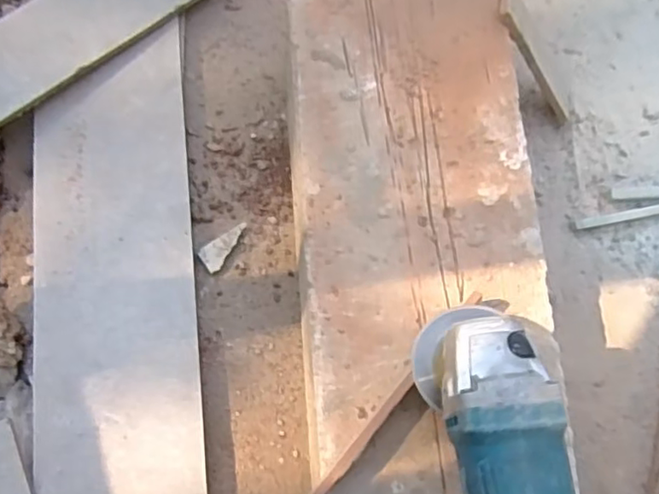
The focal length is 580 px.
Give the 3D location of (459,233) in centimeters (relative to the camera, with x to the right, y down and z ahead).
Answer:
(10.6, -0.8, 51.9)

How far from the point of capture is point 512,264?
1.685 feet

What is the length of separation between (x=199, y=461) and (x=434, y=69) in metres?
0.414

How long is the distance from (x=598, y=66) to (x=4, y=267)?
0.680 meters

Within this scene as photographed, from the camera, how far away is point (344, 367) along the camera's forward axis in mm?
468

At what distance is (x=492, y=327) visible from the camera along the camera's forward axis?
397 millimetres

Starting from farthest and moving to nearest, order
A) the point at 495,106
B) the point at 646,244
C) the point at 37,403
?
the point at 646,244 > the point at 495,106 > the point at 37,403

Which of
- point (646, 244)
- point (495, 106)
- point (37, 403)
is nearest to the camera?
point (37, 403)

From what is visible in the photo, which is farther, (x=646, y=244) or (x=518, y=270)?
(x=646, y=244)

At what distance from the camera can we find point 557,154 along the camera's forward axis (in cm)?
67.4

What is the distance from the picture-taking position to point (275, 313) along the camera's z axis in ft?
1.905

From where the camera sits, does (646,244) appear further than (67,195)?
Yes

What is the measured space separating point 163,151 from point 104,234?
4.12 inches

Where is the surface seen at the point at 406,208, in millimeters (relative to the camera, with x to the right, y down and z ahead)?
(62, -29, 521)

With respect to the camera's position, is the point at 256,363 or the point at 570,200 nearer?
the point at 256,363

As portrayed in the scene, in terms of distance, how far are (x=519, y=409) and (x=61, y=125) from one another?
1.668 feet

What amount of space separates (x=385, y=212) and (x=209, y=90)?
269 millimetres

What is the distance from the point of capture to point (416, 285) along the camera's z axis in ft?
1.639

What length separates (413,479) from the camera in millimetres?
446

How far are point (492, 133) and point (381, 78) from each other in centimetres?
10.9

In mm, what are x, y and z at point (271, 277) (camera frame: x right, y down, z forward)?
(-62, 34, 595)

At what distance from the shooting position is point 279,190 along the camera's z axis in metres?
0.625

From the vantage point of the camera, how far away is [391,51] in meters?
0.571
